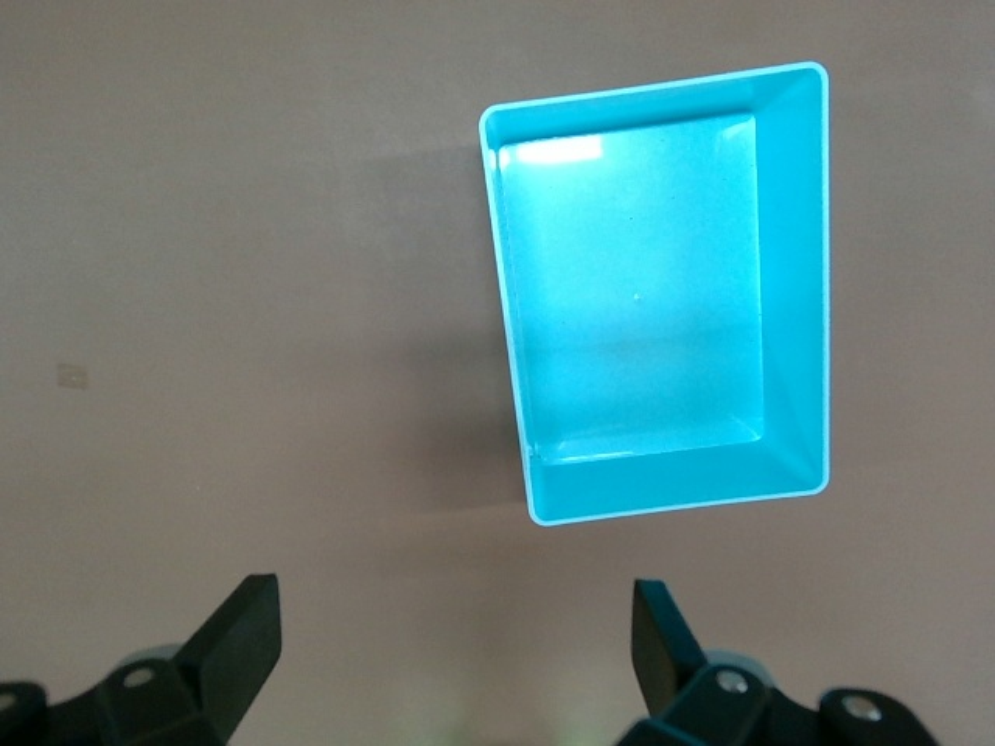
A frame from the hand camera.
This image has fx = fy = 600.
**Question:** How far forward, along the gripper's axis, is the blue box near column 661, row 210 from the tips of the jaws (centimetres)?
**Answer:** 37.4 cm

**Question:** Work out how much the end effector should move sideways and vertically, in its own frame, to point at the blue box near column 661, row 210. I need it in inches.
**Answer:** 6.0 in to the right; 6.3 in up

